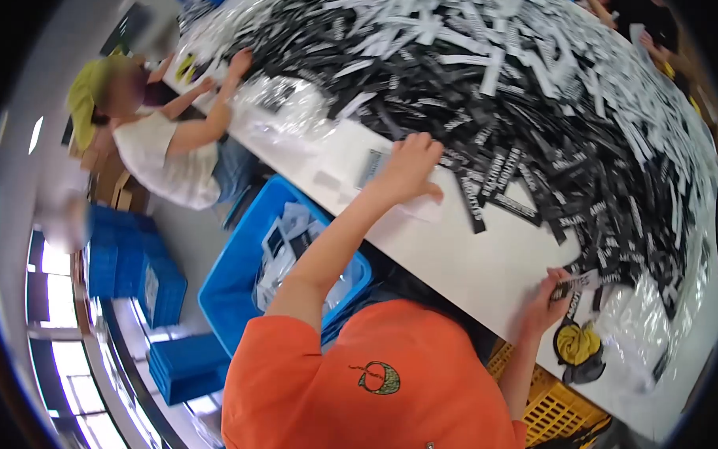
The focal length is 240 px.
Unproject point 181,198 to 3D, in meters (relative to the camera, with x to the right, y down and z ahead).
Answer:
(-0.670, -0.094, 0.734)

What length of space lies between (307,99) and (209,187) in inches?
20.54

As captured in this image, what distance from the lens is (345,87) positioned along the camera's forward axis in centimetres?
46.2

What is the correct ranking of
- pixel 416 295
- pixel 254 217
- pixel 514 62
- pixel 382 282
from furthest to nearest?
pixel 254 217
pixel 382 282
pixel 416 295
pixel 514 62

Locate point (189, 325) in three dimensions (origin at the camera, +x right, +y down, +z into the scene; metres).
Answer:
(-1.539, 0.914, 1.663)

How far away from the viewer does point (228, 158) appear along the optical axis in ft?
2.605

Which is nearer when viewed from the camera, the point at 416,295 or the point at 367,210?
the point at 367,210

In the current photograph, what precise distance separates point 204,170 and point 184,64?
99.5 cm

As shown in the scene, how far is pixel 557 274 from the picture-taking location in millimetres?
281

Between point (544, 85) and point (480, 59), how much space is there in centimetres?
13.8

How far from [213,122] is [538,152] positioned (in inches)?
33.13

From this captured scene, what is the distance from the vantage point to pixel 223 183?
805mm

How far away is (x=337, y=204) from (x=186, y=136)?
53.5 centimetres

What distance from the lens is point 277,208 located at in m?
0.802

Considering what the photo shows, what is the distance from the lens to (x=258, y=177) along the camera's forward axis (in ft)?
3.087

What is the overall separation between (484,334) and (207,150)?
3.492ft

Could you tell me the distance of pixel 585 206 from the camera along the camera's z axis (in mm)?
308

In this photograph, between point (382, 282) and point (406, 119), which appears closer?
point (406, 119)

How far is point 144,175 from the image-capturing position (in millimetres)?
553

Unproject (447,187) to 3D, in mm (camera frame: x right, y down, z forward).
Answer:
(163, -67, 426)

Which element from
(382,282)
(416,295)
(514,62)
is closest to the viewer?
(514,62)

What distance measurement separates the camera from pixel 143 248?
1670 mm

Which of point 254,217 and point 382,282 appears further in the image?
point 254,217
